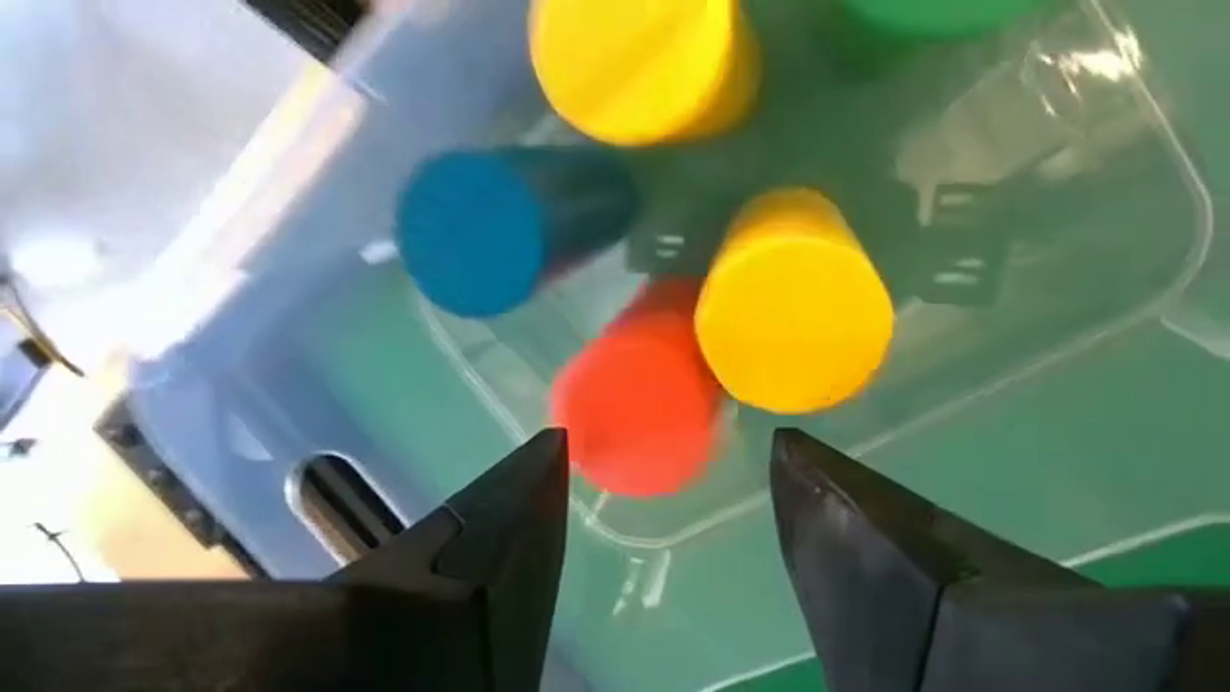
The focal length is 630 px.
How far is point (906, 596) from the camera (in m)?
0.066
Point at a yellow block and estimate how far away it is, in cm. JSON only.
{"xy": [796, 304], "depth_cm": 9.4}
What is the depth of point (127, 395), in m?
0.216
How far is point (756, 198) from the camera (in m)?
0.150
